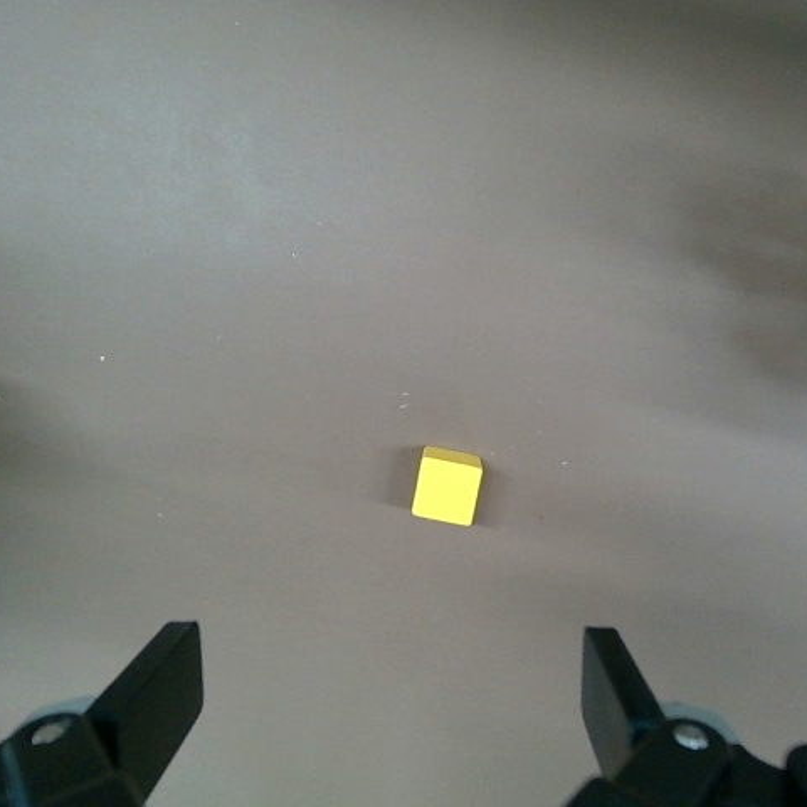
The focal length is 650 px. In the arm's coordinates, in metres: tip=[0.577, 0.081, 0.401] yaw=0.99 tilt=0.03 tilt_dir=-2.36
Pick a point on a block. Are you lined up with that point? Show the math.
Block: pixel (449, 486)
Where the gripper would land: (439, 424)
Offset right in the picture ≈ 0.009 m
Offset up in the picture ≈ -0.044 m
Picture right, in the arm's axes = (cos(yaw), sin(yaw)) = (cos(0.99), sin(0.99)) = (0.549, 0.836)
Picture up, in the arm's axes = (-sin(yaw), cos(yaw)) = (-0.836, 0.549)
Move = offset right × picture right + offset up × picture up = 0.009 × (0.549, 0.836) + (-0.044) × (-0.836, 0.549) = (0.042, -0.017) m
Goal = tip + move = (0.577, 0.081) + (0.042, -0.017) = (0.619, 0.064) m
Length of the move = √(0.042² + (-0.017)²) = 0.045 m
Lined up (within 0.02 m)? 0.045 ≥ 0.02, so no
